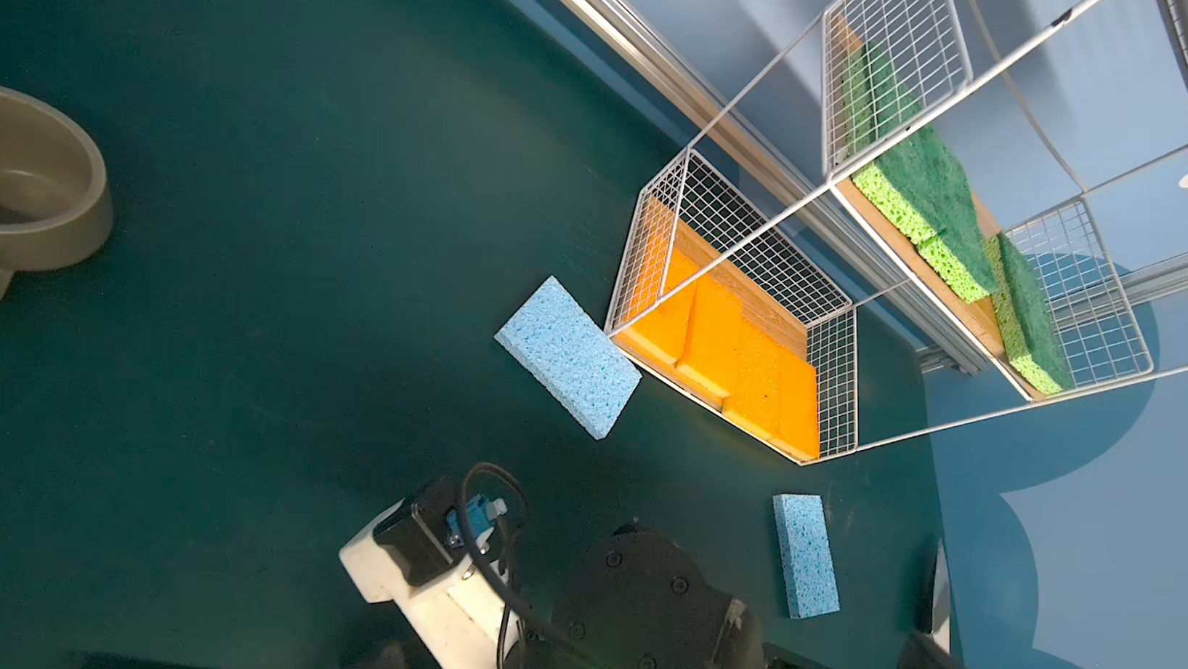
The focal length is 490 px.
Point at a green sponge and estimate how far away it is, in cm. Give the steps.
Position in the image: (1022, 308)
Endpoints: (995, 236), (1049, 394)
Size in pixels = √((1049 - 995)² + (394 - 236)²) = 167 px
Physical size ≈ 13.2 cm
Distance = focal length · physical size / size in pixels = 490 · 13.2 / 167 = 38.7 cm
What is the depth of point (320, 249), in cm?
31.8
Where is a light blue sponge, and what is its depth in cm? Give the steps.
Position in the image: (553, 336)
Endpoints: (522, 306), (623, 406)
Size in pixels = √((623 - 522)² + (406 - 306)²) = 142 px
Physical size ≈ 11.4 cm
Distance = focal length · physical size / size in pixels = 490 · 11.4 / 142 = 39.3 cm
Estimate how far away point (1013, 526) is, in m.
0.74
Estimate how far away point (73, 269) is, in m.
0.25
